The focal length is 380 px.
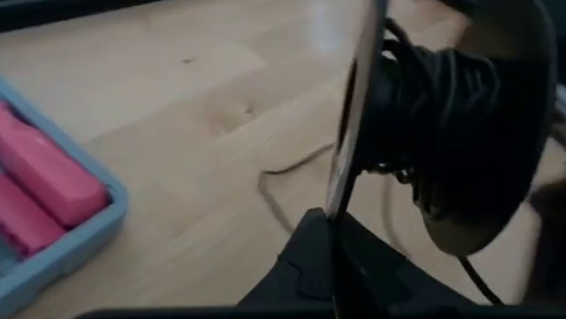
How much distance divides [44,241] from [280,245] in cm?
11.4

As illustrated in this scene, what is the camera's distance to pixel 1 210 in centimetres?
16.9

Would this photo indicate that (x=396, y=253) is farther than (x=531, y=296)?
No

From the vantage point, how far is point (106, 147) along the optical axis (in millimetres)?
235

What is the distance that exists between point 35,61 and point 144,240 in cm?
16.7

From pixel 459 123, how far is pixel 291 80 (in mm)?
239

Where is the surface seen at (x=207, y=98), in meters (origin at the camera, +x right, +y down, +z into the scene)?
(-0.056, -0.046, 0.285)

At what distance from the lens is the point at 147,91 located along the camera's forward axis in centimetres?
27.6

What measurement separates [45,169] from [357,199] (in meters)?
0.178

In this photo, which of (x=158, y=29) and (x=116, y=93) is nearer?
(x=116, y=93)

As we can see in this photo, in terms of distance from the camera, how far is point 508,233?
0.859ft

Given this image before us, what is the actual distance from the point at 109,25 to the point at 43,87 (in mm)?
92

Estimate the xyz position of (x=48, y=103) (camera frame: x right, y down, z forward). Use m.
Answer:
(-0.151, -0.036, 0.248)

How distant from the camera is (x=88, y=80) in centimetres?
27.0

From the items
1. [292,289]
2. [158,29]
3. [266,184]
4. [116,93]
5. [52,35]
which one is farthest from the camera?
[158,29]

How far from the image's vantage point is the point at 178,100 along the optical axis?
0.276 meters

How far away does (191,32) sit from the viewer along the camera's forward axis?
0.339 m

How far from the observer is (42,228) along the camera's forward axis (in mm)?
169

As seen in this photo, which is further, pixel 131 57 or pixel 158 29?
pixel 158 29

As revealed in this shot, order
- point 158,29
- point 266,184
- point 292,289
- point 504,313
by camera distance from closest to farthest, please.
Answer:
point 504,313
point 292,289
point 266,184
point 158,29

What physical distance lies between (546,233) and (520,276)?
0.495 ft

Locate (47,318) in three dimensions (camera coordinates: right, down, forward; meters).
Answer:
(-0.103, 0.069, 0.166)

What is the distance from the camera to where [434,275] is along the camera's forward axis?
225 mm
